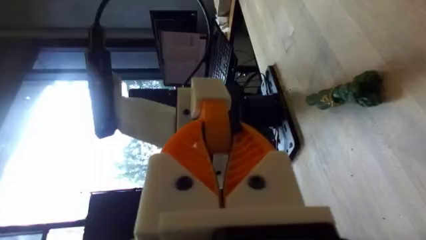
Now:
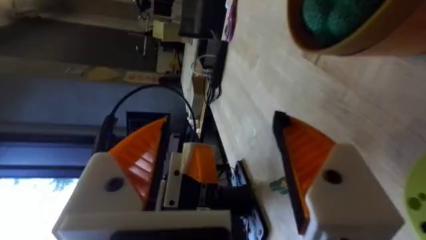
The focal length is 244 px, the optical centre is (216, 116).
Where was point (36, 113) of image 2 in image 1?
[64, 18]
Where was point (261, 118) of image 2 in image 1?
[302, 9]
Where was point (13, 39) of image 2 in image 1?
out of view
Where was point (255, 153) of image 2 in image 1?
[291, 57]
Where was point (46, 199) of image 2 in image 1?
hidden
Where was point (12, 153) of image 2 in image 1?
[54, 60]
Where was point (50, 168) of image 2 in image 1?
hidden
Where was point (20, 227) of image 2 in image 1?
[79, 123]
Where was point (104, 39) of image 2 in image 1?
out of view
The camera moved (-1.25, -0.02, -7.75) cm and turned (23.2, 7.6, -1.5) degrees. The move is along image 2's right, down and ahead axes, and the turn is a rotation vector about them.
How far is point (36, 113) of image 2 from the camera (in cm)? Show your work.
Same point in image 1: (64, 18)
Lens distortion: small
Corrected for the turn = (64, 18) rotated by (-23.2, -7.6, 1.5) degrees = (31, 113)
Parallax in x = 31 - 36 = -5 px, too small to triangulate
Depth by eye ≈ 311.0 cm
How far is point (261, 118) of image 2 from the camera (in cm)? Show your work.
Same point in image 1: (302, 9)
Lens distortion: small
Corrected for the turn = (302, 9) rotated by (-23.2, -7.6, 1.5) degrees = (263, 117)
Parallax in x = 263 - 261 = 2 px, too small to triangulate
Depth by eye ≈ 52.0 cm
